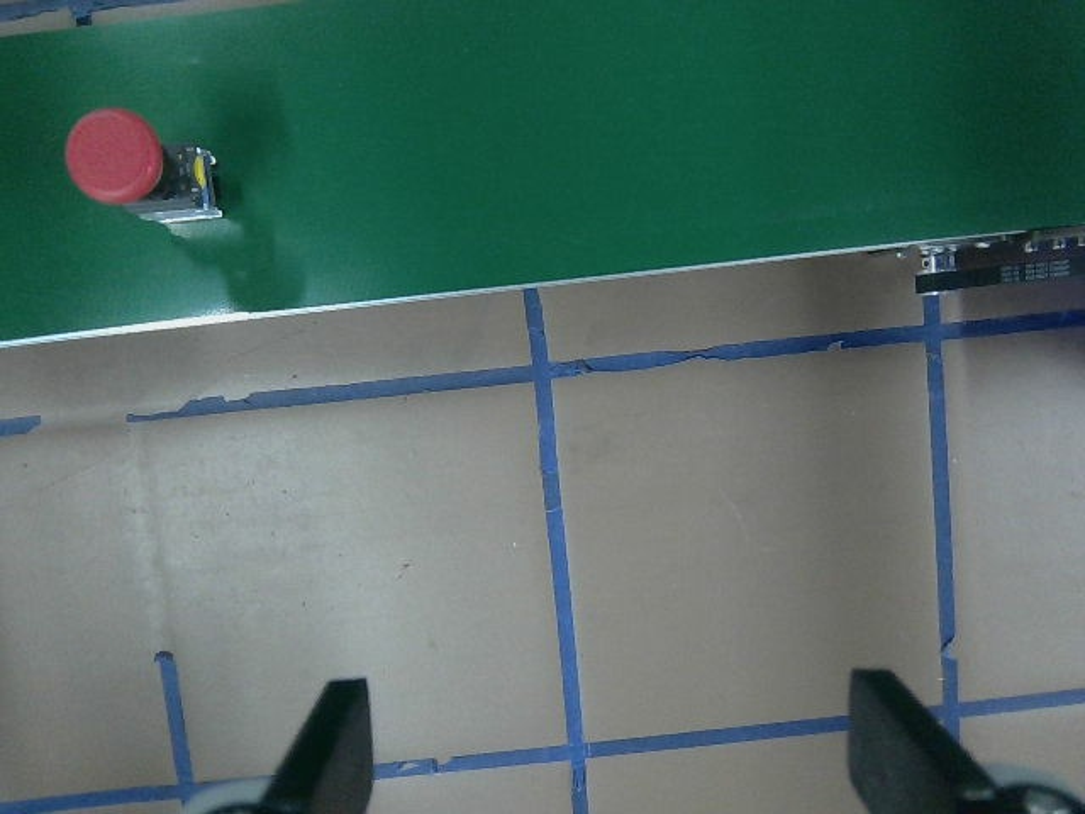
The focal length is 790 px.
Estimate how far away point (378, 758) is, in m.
0.49
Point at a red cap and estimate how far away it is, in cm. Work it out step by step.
Location: (114, 151)
Endpoints: (66, 156), (161, 156)
Size in pixels = 161 − 66 = 95 px
Actual size ≈ 3.9 cm
Depth = focal length × actual size / size in pixels = 790 × 3.9 / 95 = 32.4 cm
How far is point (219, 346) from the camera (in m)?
0.47
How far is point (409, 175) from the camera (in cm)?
39.3
